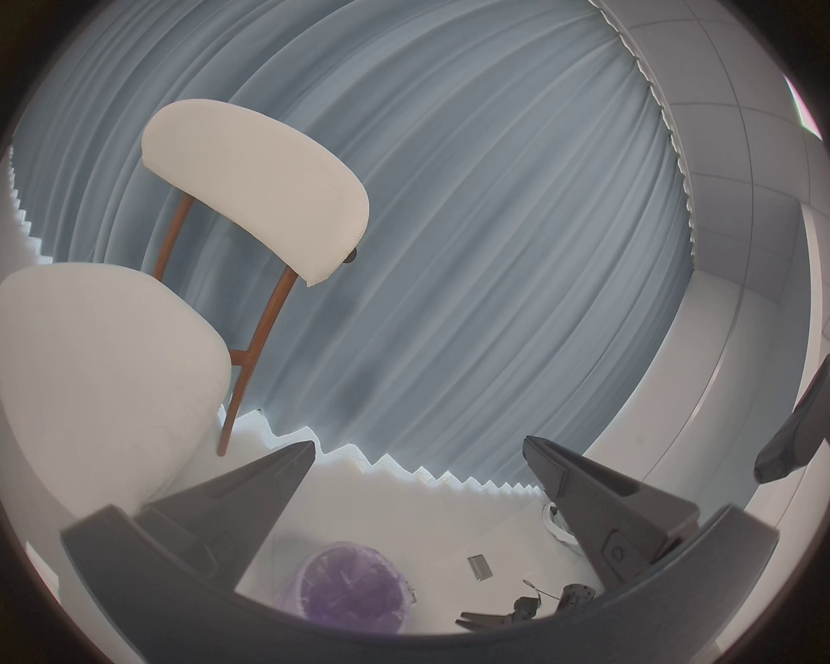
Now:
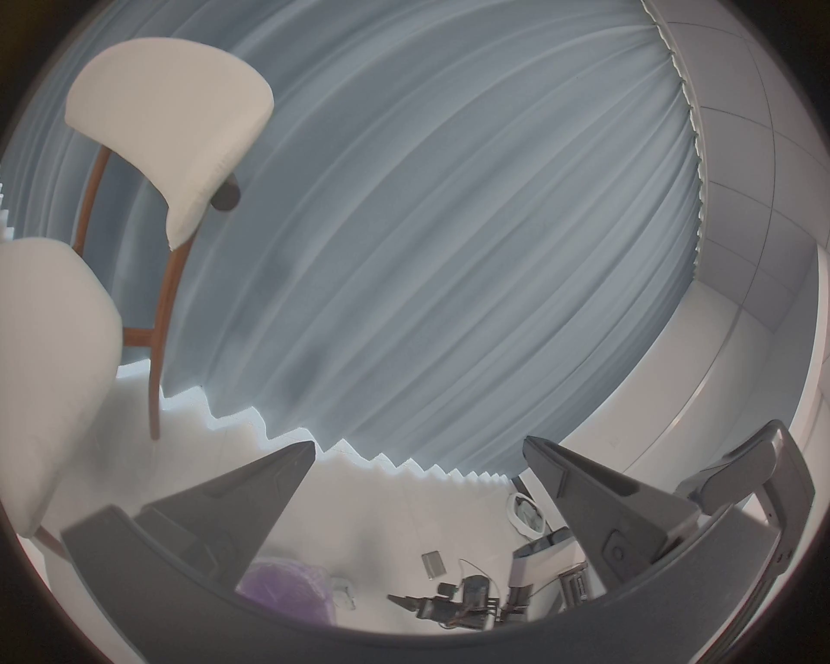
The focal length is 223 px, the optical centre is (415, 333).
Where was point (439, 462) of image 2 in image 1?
[474, 474]
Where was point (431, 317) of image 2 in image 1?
[459, 336]
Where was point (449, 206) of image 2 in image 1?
[467, 247]
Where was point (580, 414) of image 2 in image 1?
[603, 417]
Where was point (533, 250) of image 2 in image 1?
[535, 272]
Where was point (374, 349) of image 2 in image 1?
[414, 367]
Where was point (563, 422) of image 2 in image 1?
[587, 426]
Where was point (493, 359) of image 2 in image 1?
[514, 368]
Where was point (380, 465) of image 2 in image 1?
[420, 478]
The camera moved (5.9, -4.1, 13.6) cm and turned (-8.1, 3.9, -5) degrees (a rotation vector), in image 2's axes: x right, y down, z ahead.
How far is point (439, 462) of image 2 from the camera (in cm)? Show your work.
Same point in image 1: (474, 474)
Lens distortion: too large to triangulate
Depth ~ 109.1 cm
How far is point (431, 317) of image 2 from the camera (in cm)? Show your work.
Same point in image 1: (459, 336)
Lens distortion: small
Without the rotation = (459, 336) rotated by (8.1, -3.9, 5) degrees = (445, 308)
Disparity in x = 445 - 431 = 14 px
Pixels from centre = 445 - 415 = 30 px
Depth = (focal length * move right - pixels from centre * move ahead) / disparity = (223 * 5.9 - 30 * 13.6) / 14 = (1315.7 - 408) / 14 = 907.7 / 14 = 64.8 cm
